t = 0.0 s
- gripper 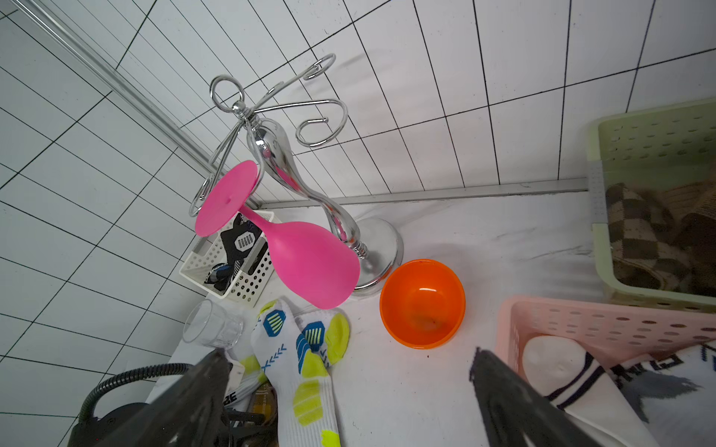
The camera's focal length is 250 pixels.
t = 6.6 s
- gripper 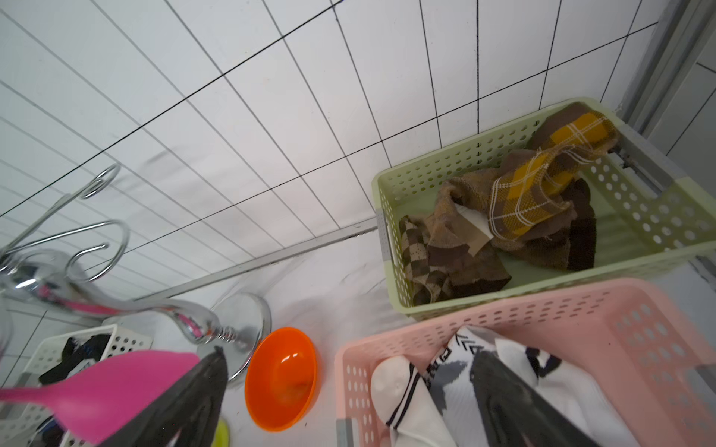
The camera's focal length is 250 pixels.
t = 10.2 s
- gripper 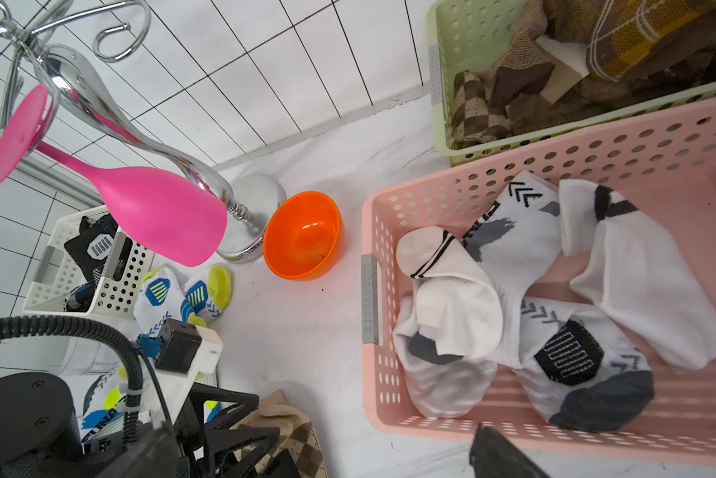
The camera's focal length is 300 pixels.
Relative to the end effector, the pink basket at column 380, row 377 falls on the right.
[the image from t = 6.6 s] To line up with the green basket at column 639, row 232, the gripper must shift right.
